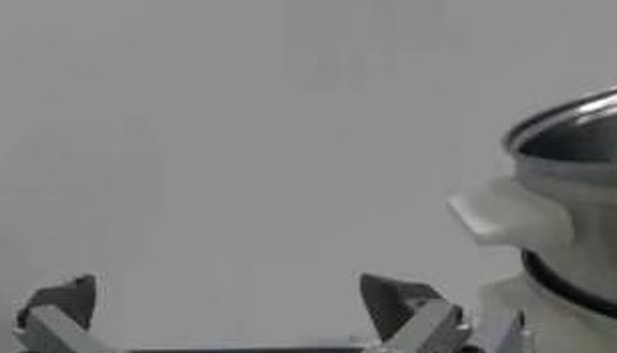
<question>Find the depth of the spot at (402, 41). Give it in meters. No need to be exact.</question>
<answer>Approx. 0.67 m</answer>
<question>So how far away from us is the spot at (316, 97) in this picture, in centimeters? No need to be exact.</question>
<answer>Approx. 67 cm</answer>
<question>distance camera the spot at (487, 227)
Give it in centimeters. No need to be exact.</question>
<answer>Approx. 36 cm</answer>
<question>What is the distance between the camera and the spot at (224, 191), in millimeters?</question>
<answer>Approx. 682 mm</answer>
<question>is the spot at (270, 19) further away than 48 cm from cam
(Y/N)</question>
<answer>Y</answer>
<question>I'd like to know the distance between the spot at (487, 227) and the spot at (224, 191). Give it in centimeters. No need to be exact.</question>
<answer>Approx. 37 cm</answer>
